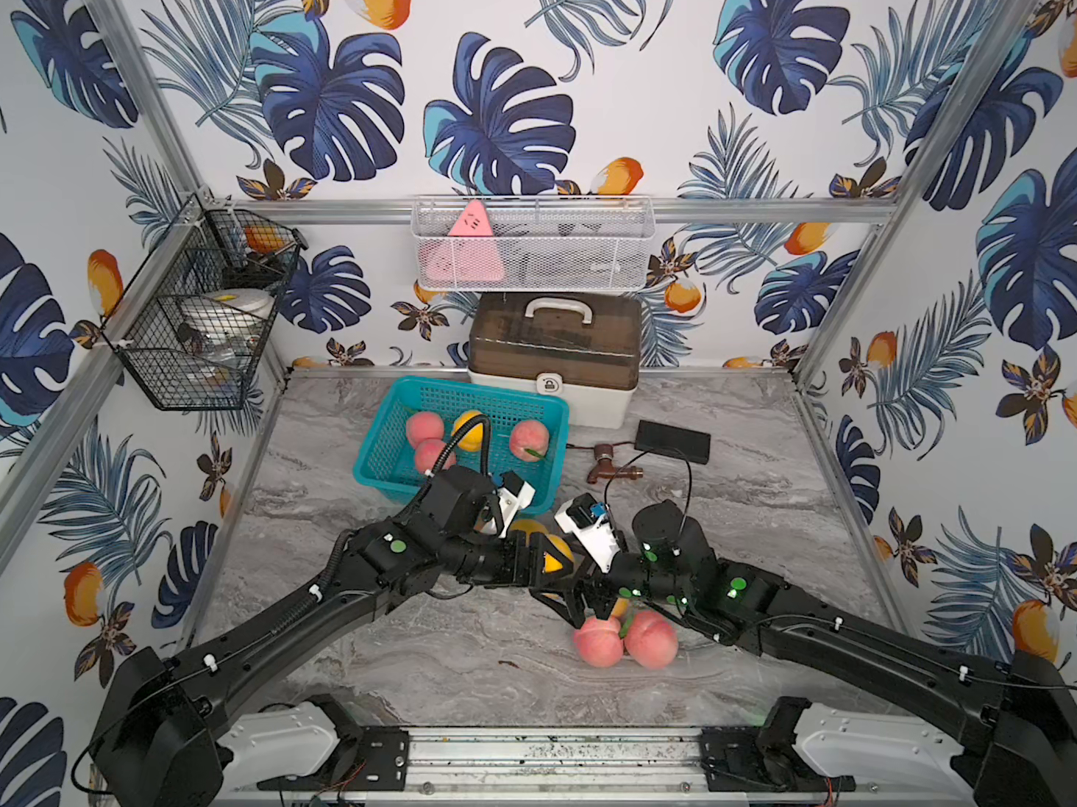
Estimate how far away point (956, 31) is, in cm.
76.4
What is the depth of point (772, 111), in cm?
84.5
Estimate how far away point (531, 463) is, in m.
1.067
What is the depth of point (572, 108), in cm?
84.4
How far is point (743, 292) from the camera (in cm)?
111.3
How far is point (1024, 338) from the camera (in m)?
0.723
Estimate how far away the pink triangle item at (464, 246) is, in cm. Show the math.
Endpoints: (464, 209), (464, 282)
Real size ≈ 11.6 cm
Size in the image = 282 − 209 = 73 px
Focal length ≈ 550 px
Depth = focal length × real size / size in the image = 550 × 11.6 / 73 = 87.4 cm
